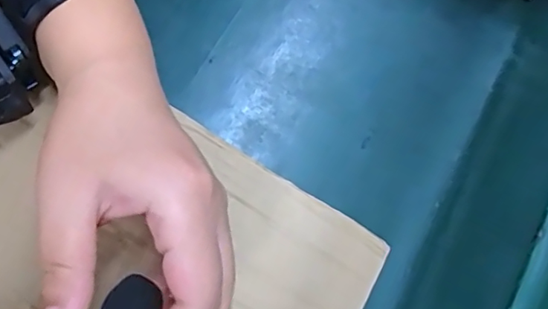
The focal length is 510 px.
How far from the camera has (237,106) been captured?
0.972 feet

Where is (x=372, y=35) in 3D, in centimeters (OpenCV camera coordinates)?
(5.8, -7.2, 31.7)

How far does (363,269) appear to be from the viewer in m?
0.282

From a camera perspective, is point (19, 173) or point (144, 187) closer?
point (144, 187)

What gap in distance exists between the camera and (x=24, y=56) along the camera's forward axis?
241 millimetres

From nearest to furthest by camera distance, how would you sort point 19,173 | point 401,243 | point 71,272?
point 71,272 < point 19,173 < point 401,243

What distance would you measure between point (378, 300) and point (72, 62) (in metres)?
0.192

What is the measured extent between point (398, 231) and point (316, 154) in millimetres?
57

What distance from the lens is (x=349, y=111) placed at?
1.004 feet

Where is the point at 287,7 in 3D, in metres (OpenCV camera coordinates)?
(0.008, -0.091, 0.315)

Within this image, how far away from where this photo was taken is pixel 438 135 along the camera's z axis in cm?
31.0

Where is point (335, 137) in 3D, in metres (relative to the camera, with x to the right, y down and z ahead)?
(0.033, -0.011, 0.301)

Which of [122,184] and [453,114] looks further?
[453,114]

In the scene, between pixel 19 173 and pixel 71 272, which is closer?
pixel 71 272

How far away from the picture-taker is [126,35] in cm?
23.2

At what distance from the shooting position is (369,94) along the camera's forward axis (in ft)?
1.017

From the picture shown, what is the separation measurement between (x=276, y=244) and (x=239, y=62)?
106 mm

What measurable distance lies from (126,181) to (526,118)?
9.52 inches

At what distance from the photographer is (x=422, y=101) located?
31.3cm

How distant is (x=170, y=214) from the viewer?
18.5cm

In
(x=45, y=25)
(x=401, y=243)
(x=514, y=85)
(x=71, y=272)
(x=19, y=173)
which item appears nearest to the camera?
(x=71, y=272)

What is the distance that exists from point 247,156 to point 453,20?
0.153 meters
